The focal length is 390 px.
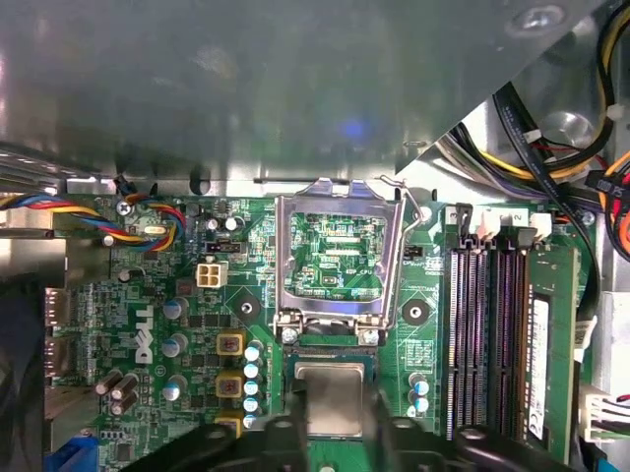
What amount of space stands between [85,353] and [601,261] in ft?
0.806

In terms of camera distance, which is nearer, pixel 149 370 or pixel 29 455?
pixel 29 455

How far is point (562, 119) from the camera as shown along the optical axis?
18.3 centimetres

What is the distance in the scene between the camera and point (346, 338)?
0.175 m

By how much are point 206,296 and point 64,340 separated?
2.61 inches

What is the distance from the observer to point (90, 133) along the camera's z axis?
10.3 centimetres

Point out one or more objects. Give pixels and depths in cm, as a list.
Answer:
- green motherboard [247,258]: 17.6 cm

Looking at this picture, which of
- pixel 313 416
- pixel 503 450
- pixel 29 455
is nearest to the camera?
pixel 503 450

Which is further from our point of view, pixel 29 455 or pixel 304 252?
pixel 304 252

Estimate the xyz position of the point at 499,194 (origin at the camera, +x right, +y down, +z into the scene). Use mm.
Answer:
(88, -23, 183)

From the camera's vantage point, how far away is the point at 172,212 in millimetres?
147

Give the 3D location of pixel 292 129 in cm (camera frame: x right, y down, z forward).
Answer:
(-0.5, -2.8, 9.5)

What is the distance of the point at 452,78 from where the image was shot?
6.2cm

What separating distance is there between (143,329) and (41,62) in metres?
0.140

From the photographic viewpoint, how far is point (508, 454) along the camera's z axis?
9.8 centimetres

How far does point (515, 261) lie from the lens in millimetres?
167

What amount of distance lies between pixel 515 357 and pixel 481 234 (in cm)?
5.6

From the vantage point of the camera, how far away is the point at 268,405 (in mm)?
176
